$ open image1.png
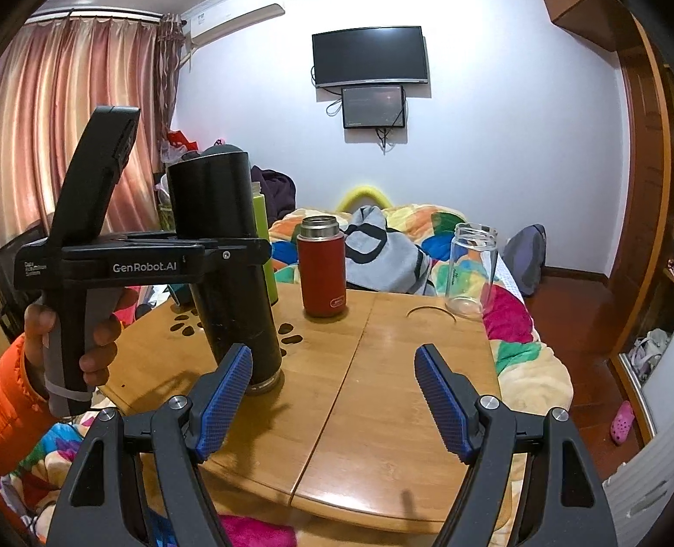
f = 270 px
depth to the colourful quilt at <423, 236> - 90.3 cm
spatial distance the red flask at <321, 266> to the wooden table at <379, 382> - 15.6 cm
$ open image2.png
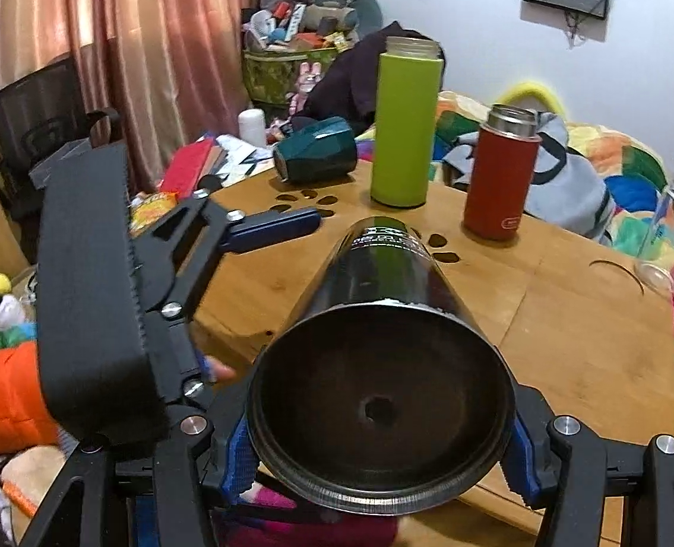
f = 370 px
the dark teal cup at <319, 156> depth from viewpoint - 40.7 cm
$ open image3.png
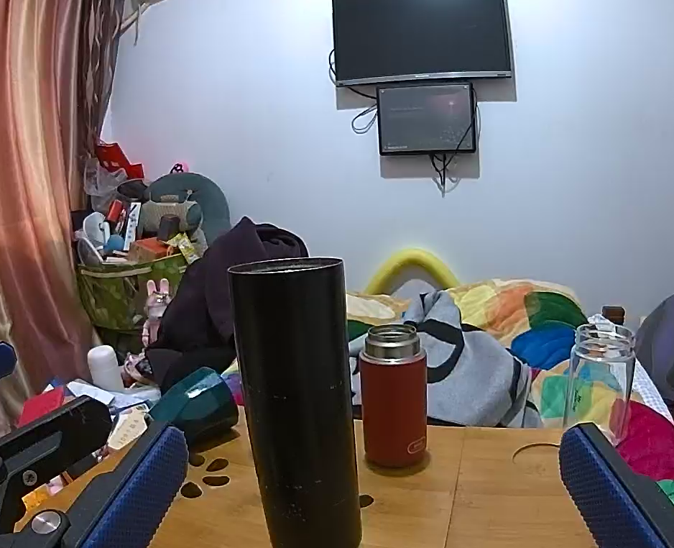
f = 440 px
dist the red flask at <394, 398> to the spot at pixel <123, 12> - 266.0 cm
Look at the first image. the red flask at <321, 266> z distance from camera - 32.9 cm
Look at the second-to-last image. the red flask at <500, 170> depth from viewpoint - 29.8 cm
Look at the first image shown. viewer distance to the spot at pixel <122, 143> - 10.8 cm
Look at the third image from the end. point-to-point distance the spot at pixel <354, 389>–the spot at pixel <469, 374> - 12.3 cm
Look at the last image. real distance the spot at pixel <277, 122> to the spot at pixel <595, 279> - 157.6 cm
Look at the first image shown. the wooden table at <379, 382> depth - 24.2 cm
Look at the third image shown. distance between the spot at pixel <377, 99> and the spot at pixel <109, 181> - 139.5 cm
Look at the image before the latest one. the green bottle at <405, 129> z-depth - 34.0 cm
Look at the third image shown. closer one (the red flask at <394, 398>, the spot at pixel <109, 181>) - the red flask at <394, 398>
